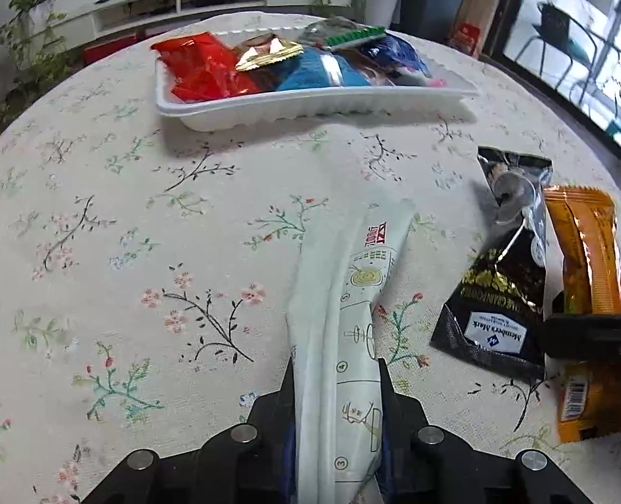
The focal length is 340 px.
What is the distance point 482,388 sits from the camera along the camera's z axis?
12.2 centimetres

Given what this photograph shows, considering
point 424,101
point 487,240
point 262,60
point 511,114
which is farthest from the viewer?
point 511,114

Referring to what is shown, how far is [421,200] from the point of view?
196 millimetres

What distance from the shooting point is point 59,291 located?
14.2 cm

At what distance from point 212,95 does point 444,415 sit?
232 millimetres

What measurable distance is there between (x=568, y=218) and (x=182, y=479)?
0.175 metres

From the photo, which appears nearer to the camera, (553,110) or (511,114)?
(511,114)

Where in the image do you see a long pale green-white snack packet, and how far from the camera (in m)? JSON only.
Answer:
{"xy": [352, 317], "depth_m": 0.097}

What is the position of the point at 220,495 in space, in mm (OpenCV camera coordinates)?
(-19, 46, 52)

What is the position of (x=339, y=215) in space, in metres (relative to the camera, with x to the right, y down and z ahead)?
(0.015, -0.020, 0.182)

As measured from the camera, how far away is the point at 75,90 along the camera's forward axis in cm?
29.7

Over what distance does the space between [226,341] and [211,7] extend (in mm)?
2103

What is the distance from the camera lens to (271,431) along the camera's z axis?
0.074 m

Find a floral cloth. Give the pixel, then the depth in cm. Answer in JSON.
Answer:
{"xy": [126, 217], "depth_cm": 17.5}

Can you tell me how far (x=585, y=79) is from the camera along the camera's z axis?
1.834 meters

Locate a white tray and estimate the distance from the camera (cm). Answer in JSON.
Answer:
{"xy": [314, 107], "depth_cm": 23.7}

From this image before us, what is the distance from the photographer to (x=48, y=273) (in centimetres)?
14.8

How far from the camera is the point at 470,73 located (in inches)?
15.15

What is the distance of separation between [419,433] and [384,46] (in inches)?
12.06

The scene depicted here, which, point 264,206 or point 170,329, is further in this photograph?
point 264,206
